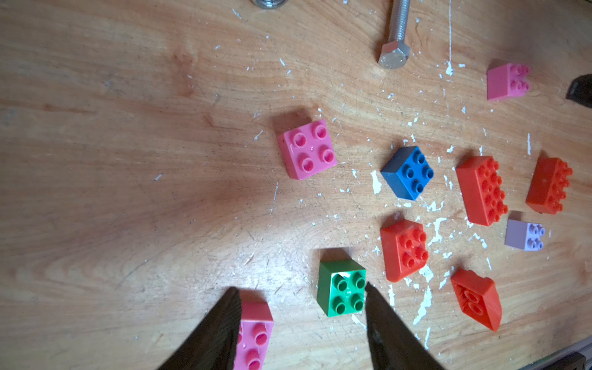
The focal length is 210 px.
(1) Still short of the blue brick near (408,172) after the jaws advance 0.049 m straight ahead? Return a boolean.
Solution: True
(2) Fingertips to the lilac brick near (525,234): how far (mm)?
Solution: That's about 313 mm.
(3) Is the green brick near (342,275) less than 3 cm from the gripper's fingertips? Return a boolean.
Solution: False
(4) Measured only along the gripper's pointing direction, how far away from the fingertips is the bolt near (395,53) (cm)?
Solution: I'd say 12.6 cm.
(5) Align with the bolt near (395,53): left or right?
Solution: Right, no doubt.
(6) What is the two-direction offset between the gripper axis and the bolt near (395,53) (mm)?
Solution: In gripper coordinates, pointing the fingers straight at the bolt near (395,53) calls for a shift of 77 mm right and 97 mm up.
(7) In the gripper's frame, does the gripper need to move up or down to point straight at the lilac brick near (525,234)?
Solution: For pointing at the lilac brick near (525,234), the required vertical shift in the gripper's frame is down.
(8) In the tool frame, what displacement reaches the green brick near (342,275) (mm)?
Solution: Shift 32 mm right, 42 mm down and 45 mm forward.
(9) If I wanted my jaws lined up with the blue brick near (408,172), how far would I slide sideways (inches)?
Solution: From here, 3.5 in right.
